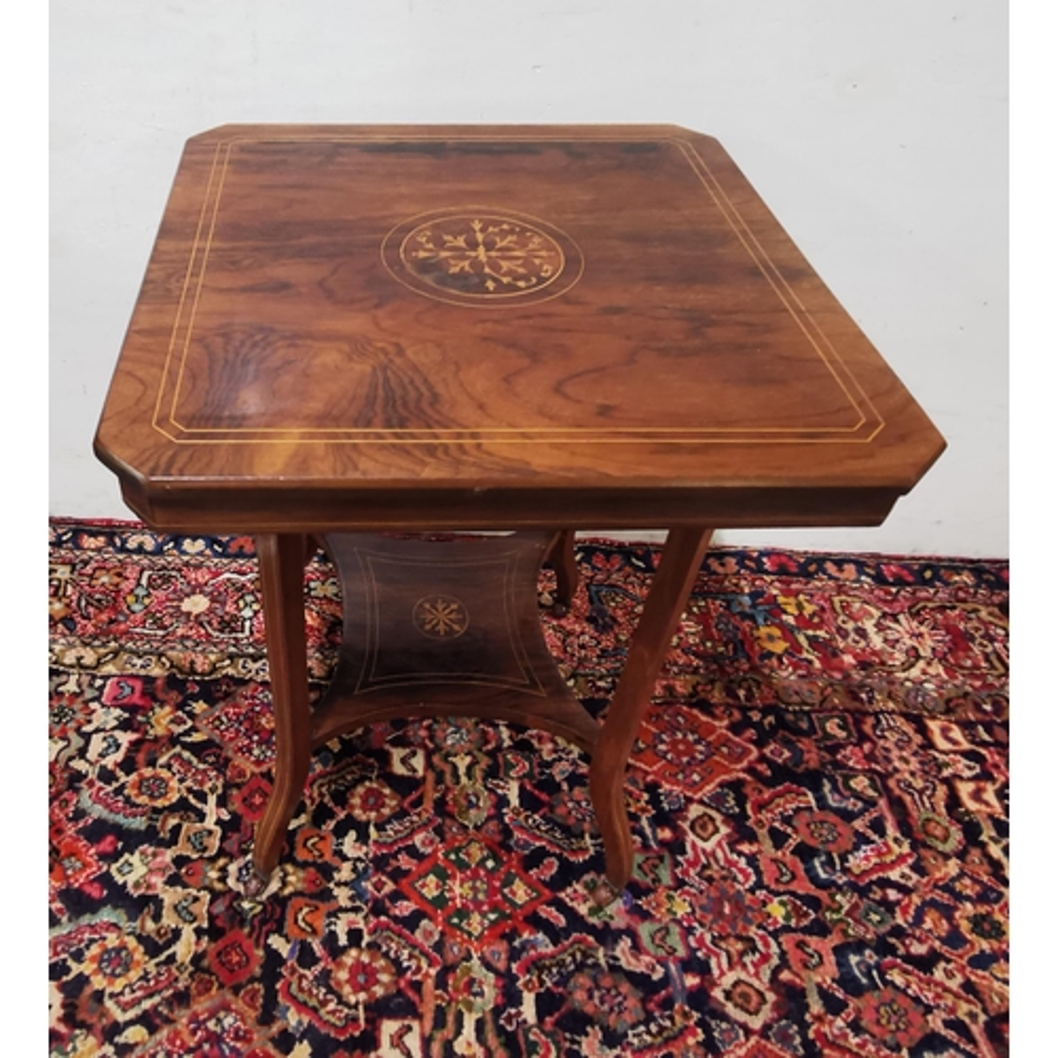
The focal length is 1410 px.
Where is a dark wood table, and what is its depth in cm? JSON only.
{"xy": [483, 405], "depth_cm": 101.3}
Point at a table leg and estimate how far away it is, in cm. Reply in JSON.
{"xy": [642, 690], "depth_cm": 125.3}
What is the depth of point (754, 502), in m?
0.995
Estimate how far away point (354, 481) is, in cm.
95.7
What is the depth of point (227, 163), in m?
1.252
